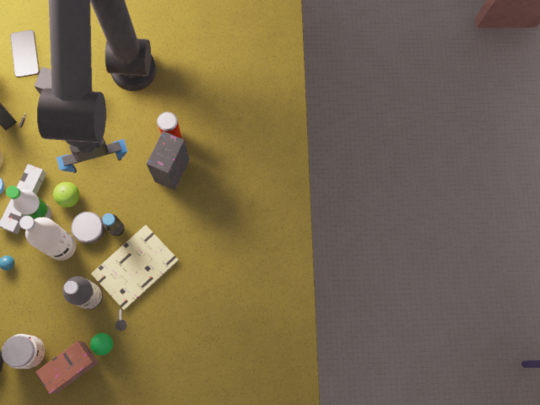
Question: I'm trying to figure out if the box seen at <67, 367> or the surface at <364, 213> is closer to the camera. Which? Use a full sentence.
Answer: Between the box seen at <67, 367> and the surface at <364, 213>, the one closer to the camera is the box seen at <67, 367>.

Question: Give the depth of the can seen at <88, 228> relative to the camera. In metres, please. Use a full sentence.
Answer: The camera depth at the can seen at <88, 228> is 1.78 m.

Question: For this image, is the camera closer to the bottle seen at <48, 237> or not, when compared with the surface at <451, 252>? Answer yes or no.
Answer: Yes

Question: Work out whether the surface at <356, 151> or the surface at <99, 151> is the more distant one. Use a full sentence.
Answer: Given the surface at <356, 151> and the surface at <99, 151>, the farther one from the lens is the surface at <356, 151>.

Question: Estimate depth: the surface at <294, 313>. In metres, please. Tell me briefly.
Answer: The depth of the surface at <294, 313> is 1.78 m.

Question: So how far away from us is the surface at <135, 49> in this picture (metres)? Use a full sentence.
Answer: Seen from the camera, the surface at <135, 49> lies at a depth of 1.76 m.

Question: How far does the surface at <132, 73> lie from the point of view of this shot (metres)? Use a full sentence.
Answer: The range from the camera to the surface at <132, 73> is 1.84 m.

